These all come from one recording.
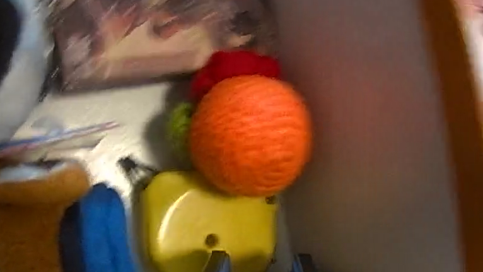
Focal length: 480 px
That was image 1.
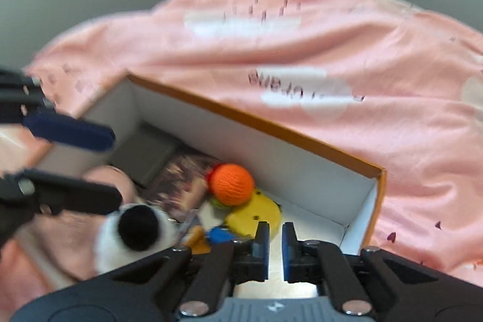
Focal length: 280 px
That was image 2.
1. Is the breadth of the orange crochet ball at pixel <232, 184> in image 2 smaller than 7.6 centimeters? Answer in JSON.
{"answer": true}
